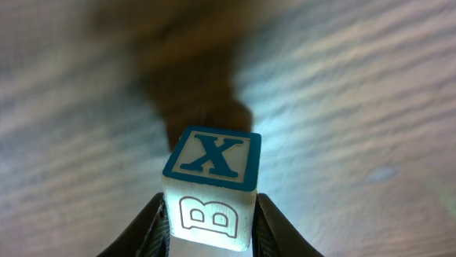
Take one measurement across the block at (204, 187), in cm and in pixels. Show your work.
Physical size ~ 2.9 cm
Edge pixels: (162, 182), (255, 193)
Size in the image = sqrt((255 - 162)**2 + (193 - 182)**2) = 94 px
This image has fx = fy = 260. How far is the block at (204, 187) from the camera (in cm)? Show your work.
Distance from the camera = focal length * physical size / size in the image = 260 * 2.9 / 94 = 8.0 cm
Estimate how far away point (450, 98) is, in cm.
10.2
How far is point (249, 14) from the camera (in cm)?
8.2
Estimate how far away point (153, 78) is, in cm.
9.2
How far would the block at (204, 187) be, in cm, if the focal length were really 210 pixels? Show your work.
Distance from the camera = focal length * physical size / size in the image = 210 * 2.9 / 94 = 6.5 cm
